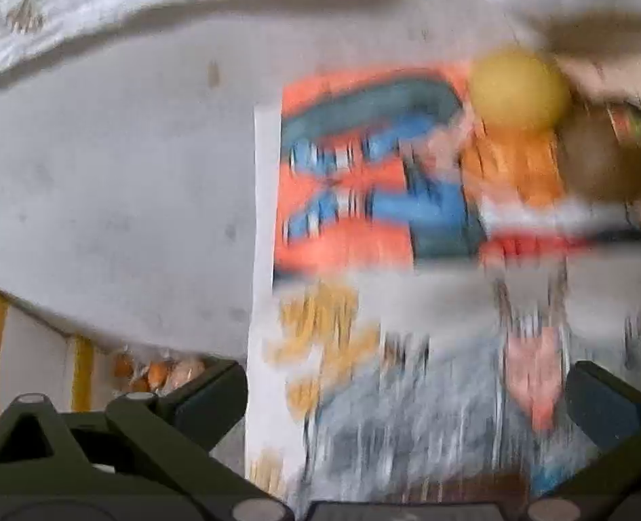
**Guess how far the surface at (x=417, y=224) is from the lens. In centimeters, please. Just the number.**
27

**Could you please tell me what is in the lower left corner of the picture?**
It is a dark jaw of the gripper, with round fasteners on it.

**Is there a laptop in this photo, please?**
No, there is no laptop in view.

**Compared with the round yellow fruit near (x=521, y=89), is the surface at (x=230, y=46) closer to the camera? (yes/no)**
No

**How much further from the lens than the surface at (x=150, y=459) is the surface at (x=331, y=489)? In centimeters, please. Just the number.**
14

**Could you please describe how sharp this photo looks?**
Blurry, with visible motion blur.

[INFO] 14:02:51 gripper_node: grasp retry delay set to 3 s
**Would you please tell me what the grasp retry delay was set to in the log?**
The grasp retry delay was set to 3 s.

